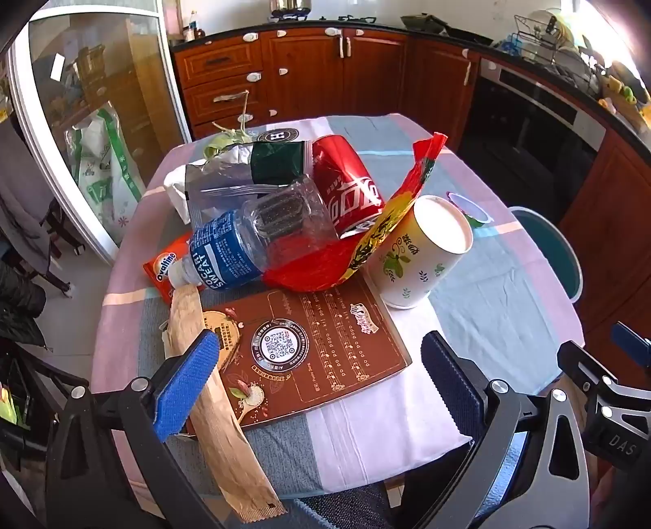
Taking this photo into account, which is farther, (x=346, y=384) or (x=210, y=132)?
(x=210, y=132)

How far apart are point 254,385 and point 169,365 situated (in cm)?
9.1

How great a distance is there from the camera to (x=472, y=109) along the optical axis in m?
0.768

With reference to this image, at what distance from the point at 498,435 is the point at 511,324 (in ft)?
0.717

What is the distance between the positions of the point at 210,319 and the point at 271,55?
1.263 metres

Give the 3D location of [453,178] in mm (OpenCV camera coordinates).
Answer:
(222, -141, 350)

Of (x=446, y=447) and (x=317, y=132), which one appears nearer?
(x=446, y=447)

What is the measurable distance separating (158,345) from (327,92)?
1.366 metres

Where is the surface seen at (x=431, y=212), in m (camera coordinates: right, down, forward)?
(0.082, -0.037, 0.165)

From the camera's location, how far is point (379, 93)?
114.9 cm

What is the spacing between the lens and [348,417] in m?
0.159

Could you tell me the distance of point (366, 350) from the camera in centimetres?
17.0

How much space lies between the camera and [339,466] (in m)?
0.135

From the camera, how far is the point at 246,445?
126mm

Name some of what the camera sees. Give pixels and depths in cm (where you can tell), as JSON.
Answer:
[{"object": "glass door", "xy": [90, 122]}, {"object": "Ovaltine packet", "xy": [163, 265], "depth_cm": 22.3}, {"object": "paper chopstick sleeve", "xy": [216, 399], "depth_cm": 14.0}, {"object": "red cola can", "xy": [346, 183], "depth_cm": 21.1}, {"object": "brown flat box", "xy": [309, 350], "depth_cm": 17.1}, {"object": "Pocari Sweat bottle", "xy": [228, 252], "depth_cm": 18.1}]

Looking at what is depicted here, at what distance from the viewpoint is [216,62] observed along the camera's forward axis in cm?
82.8

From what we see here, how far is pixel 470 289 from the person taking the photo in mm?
224

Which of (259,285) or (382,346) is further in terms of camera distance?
(259,285)
